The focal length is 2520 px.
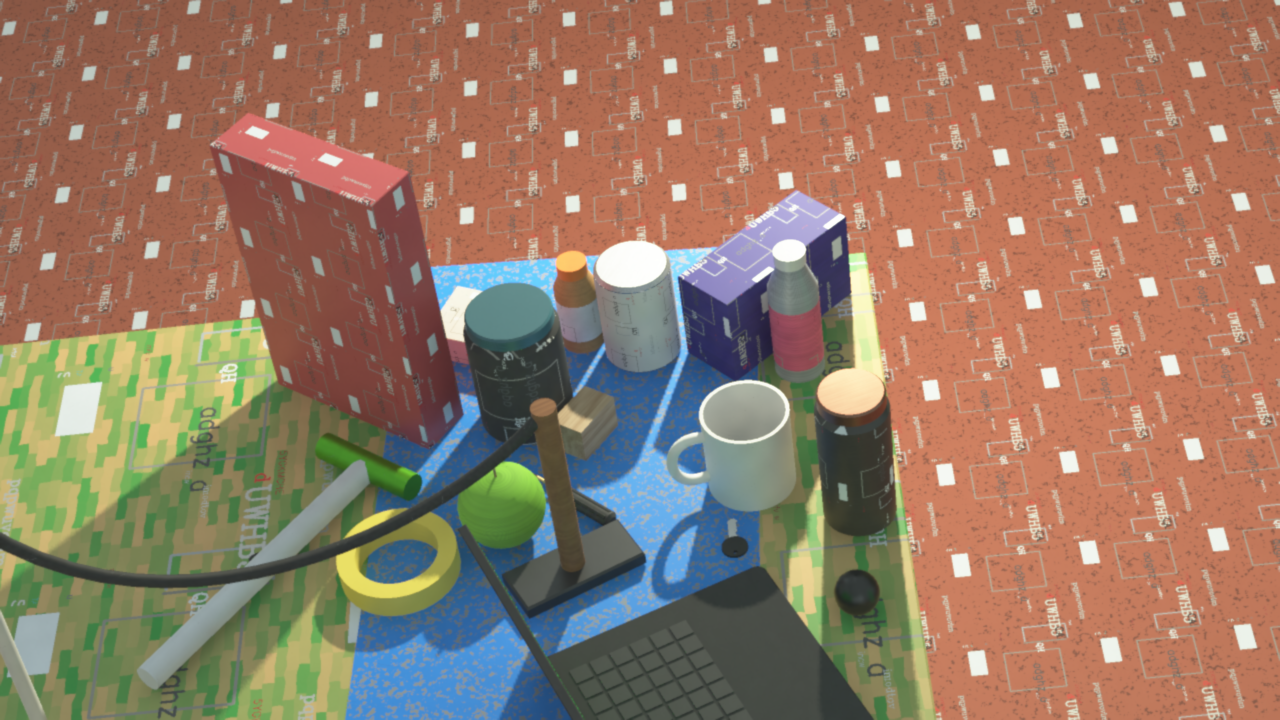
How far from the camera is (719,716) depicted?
6.843 feet

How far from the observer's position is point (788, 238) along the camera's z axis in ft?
7.844

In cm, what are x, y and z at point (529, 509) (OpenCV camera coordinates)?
(-9.8, 13.3, 223.2)

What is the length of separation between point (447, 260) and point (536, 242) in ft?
0.438

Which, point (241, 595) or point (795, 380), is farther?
point (795, 380)

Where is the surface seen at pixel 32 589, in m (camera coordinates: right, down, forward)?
(-0.556, 0.210, 2.303)

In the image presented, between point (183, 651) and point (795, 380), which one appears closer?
point (183, 651)

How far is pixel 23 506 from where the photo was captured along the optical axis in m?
2.385

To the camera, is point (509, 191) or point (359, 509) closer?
point (359, 509)

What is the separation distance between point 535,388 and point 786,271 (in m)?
0.254

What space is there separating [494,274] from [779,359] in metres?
0.341

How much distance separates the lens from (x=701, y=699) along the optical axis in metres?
2.101

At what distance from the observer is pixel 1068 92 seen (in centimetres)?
382.3

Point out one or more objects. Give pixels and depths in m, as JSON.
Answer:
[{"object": "bottle", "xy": [795, 315], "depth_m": 2.330}]

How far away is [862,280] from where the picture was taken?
8.153 feet

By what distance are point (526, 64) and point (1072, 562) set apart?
136.6cm

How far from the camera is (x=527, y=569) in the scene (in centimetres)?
222.9

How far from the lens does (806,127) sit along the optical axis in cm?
383.3
